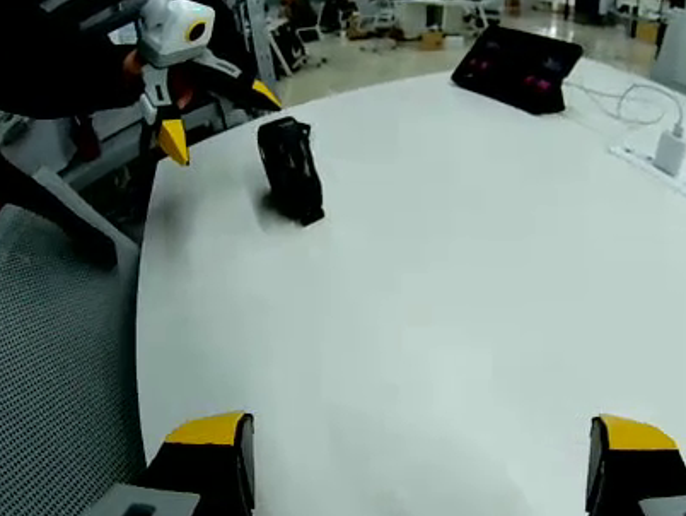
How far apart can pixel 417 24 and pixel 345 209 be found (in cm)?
456.9

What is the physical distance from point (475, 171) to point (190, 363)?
0.322m

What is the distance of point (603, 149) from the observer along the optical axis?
352mm

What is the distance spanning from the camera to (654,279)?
0.681 ft

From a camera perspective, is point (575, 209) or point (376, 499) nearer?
point (376, 499)

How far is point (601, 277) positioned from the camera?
0.733 ft

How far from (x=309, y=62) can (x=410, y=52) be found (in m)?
1.211

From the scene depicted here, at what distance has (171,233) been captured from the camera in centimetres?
38.2

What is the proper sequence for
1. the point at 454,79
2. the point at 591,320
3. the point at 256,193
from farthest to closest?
the point at 454,79 > the point at 256,193 > the point at 591,320

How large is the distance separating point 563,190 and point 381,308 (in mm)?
223

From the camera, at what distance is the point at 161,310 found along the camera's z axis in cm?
29.3

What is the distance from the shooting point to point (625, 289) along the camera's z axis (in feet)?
0.687

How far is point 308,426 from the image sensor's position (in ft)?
0.647

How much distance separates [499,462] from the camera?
6.17 inches

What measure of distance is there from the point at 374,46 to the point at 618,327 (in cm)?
464.8

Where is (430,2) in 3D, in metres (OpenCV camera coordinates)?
(0.907, -3.114, 3.523)

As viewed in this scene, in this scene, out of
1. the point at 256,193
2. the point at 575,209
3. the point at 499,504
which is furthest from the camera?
the point at 256,193

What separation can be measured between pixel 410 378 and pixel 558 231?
182 mm

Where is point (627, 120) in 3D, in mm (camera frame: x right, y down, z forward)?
(431, -216, 403)

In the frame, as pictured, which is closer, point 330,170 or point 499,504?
point 499,504

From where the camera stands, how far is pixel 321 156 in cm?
42.8

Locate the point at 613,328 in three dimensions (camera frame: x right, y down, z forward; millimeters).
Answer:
(179, 52, 191)

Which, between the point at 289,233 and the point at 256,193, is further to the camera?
the point at 256,193
